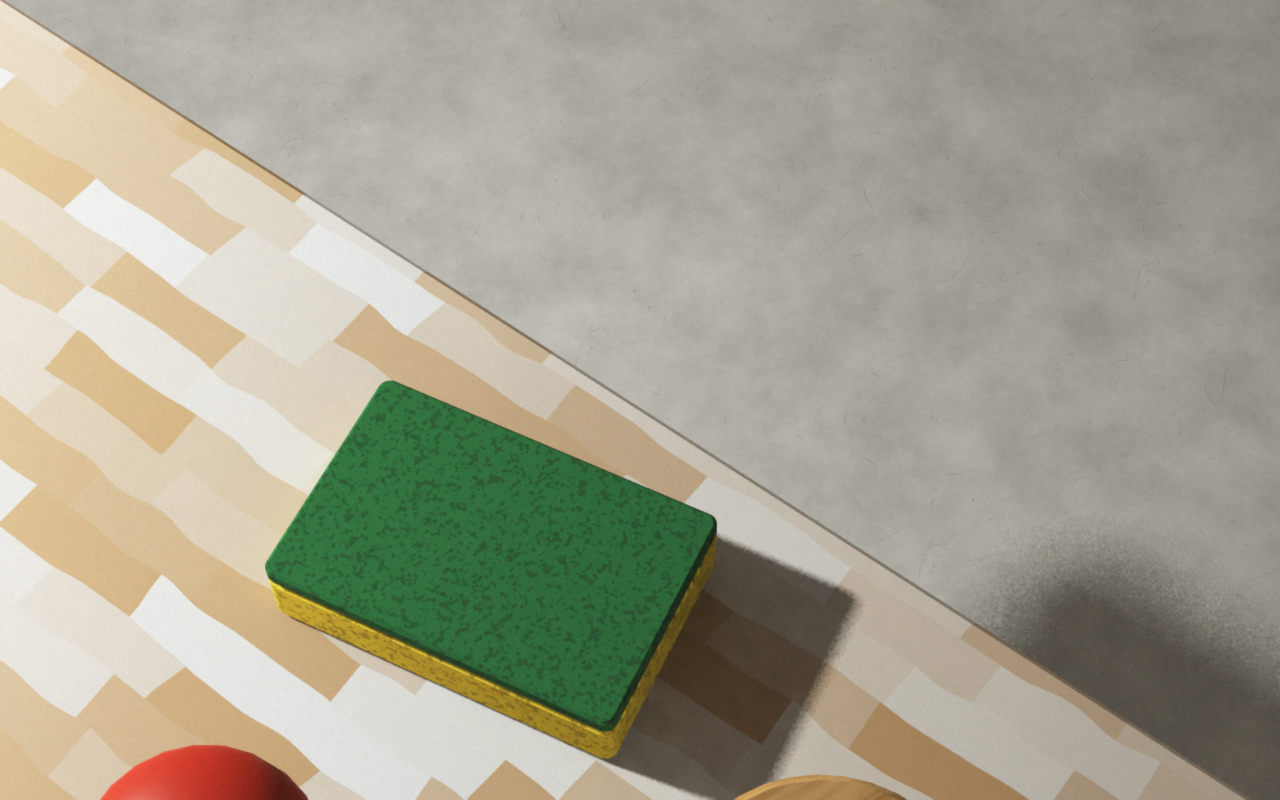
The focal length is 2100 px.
Is the camera closer to pixel (620, 389) than to pixel (350, 473)?
No.

Is the camera closer to pixel (610, 372) than to the sponge @ (495, 566)?
No.

Looking at this photo, what's the depth of pixel (459, 569)? Roughly is fine.
I'd say 57 cm.

How far apart are pixel (620, 389) and the sponge @ (495, 566) in real space, point to point? Roughly is fine.
Somewhere around 91 cm.

What's the z-distance of pixel (308, 521) from the camera? Roughly is fine.
Somewhere near 58 cm.

I'd like the distance from the camera to pixel (371, 512). Roughly is fine.
It's roughly 58 cm from the lens.

Tell me how far into the scene pixel (382, 439) sits, measured from the camera. Roughly is fine.
Pixel (382, 439) sits about 59 cm away.

